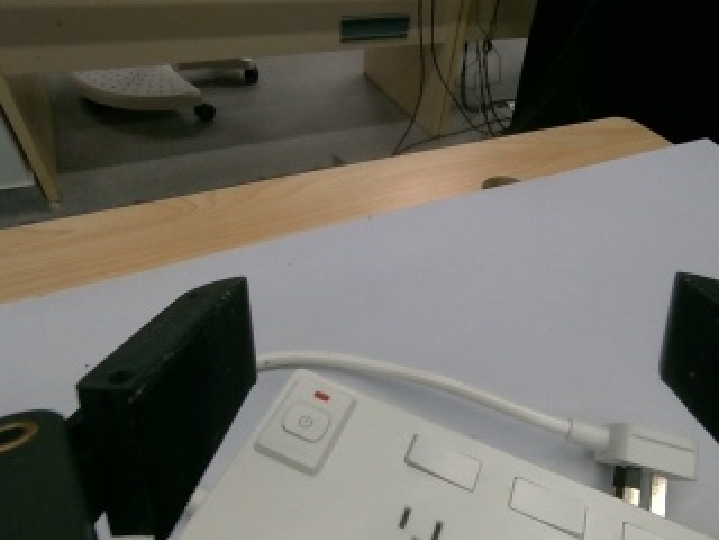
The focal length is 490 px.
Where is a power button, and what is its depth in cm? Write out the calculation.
Pixel: (304, 421)
Edge pixels: (288, 413), (324, 431)
Apparent size = √((324 - 288)² + (431 - 413)²) = 40 px
Actual size ≈ 1.7 cm
Distance = focal length × actual size / apparent size = 490 × 1.7 / 40 = 20.8 cm
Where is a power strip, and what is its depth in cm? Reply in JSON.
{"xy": [349, 471], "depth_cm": 19.2}
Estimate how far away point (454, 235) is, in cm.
34.7
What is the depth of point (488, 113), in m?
1.812
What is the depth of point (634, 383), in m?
0.271
